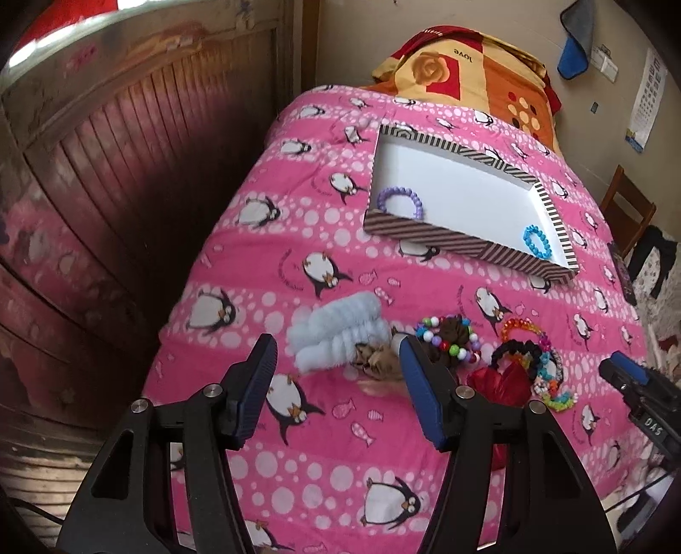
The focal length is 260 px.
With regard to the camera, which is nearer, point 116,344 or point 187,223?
point 116,344

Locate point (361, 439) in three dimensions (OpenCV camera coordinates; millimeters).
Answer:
(20, 130, 185)

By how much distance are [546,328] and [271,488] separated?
0.35 meters

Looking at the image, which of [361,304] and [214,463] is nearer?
[214,463]

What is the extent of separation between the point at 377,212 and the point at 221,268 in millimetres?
174

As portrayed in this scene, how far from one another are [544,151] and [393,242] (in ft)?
1.87

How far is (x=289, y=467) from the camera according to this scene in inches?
6.60

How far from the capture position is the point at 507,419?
6.3 cm

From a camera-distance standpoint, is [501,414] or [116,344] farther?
[116,344]

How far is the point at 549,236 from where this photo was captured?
33.3cm

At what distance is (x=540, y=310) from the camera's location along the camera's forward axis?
0.863ft

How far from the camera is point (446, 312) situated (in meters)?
0.25

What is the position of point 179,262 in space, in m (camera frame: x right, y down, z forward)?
(-0.266, -0.029, 0.388)

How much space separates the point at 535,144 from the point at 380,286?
60.4cm

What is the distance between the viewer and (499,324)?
25.0 cm

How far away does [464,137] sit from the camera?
17.25 inches

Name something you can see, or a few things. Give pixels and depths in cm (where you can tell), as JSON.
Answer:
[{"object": "folded orange blanket", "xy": [477, 81], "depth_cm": 46.8}, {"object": "pale blue scrunchie", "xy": [336, 328], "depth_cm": 19.2}, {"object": "dark wooden wall panel", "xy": [128, 179], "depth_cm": 23.0}, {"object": "striped tray", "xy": [426, 235], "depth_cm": 27.9}, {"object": "purple bead bracelet", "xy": [402, 203]}, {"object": "blue bead bracelet", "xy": [537, 241]}]

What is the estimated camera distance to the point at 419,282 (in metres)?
0.27
